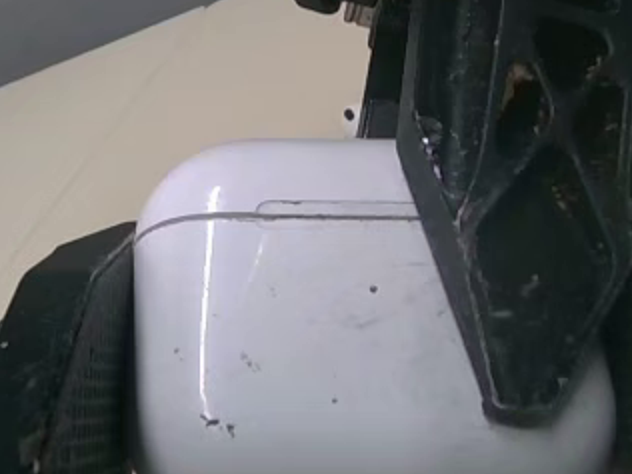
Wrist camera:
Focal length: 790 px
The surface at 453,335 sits 78 mm from the camera.
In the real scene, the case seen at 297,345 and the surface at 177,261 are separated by 16 mm, point to point.
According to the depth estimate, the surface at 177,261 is 83 mm from the camera.
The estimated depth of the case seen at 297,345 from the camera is 77 mm.
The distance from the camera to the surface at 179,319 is 79 mm.
